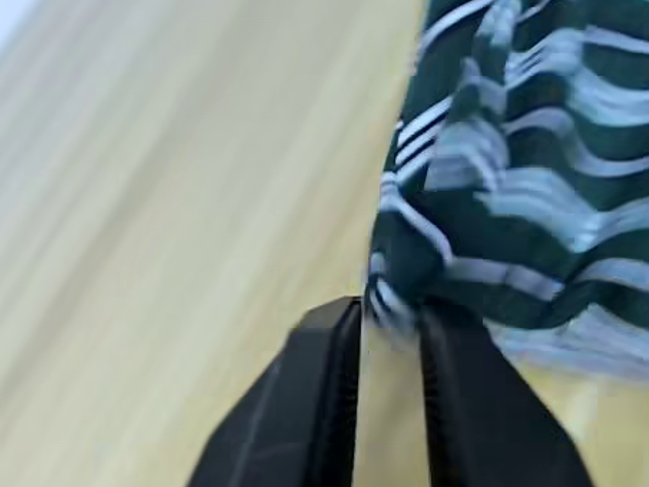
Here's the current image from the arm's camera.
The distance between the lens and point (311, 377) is 6.5 cm.
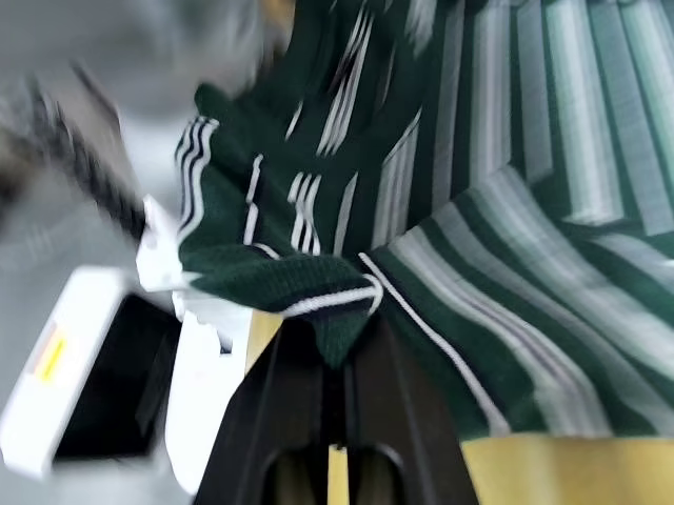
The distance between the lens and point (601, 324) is 10.0 cm.
